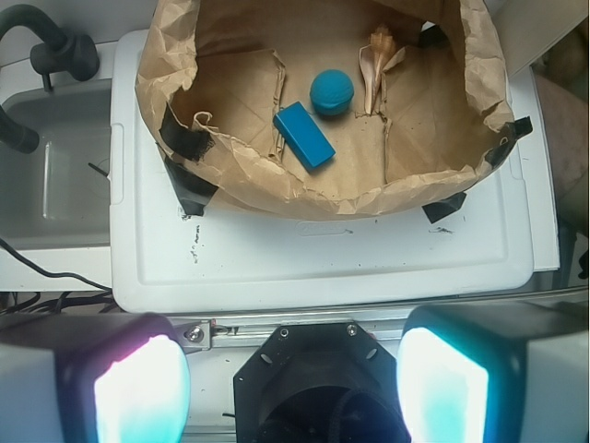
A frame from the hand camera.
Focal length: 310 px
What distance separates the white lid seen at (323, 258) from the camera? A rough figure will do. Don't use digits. twenty-eight centimetres
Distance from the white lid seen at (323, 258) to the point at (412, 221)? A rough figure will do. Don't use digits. nine centimetres
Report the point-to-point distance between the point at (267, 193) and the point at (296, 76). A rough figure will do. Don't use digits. nineteen centimetres
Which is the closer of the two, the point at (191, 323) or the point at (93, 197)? the point at (191, 323)
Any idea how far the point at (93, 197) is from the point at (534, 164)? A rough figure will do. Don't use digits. forty-nine centimetres
